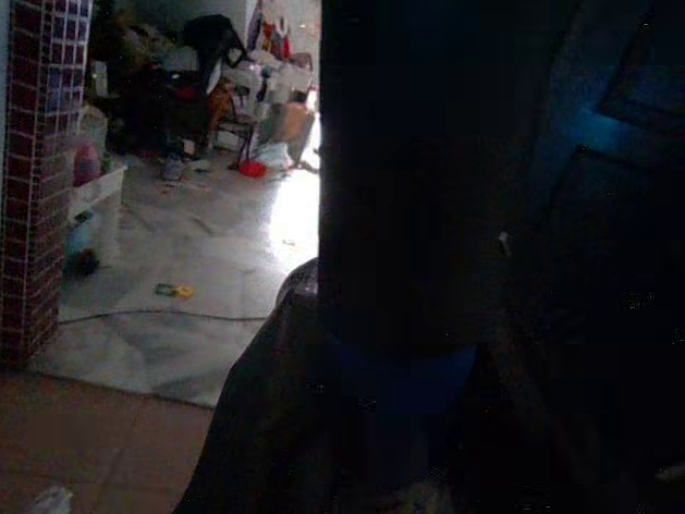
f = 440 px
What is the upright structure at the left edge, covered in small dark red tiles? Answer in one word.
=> Pillar
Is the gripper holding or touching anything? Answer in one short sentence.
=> It's too dark to tell whether the gripper is holding or touching anything.
How much distance separates the camera from the point at column 39, row 276? Round it. Reply in plain English.
=> Roughly 43 in from the viewpoint.
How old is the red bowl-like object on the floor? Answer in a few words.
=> Can't tell from the photo.
how far away is the spot near column 401, row 388 from the point at column 604, row 137
Round it. Reply in plain English.
=> Straight line: 43 in.
